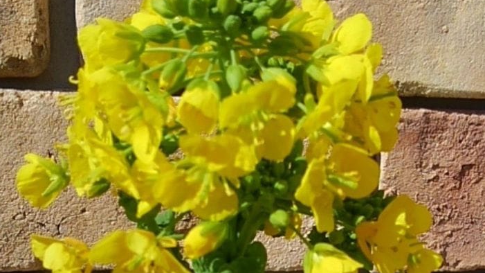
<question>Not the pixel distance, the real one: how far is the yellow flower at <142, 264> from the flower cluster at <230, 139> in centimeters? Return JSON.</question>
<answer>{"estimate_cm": 3.3}</answer>
